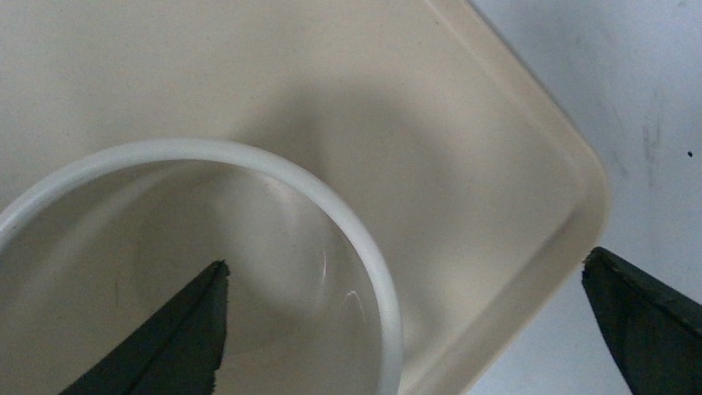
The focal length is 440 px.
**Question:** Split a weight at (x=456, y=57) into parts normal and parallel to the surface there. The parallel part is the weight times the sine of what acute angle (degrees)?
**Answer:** 1

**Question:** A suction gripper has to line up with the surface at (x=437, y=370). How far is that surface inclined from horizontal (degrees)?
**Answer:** 25

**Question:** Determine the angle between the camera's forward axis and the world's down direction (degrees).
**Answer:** 10

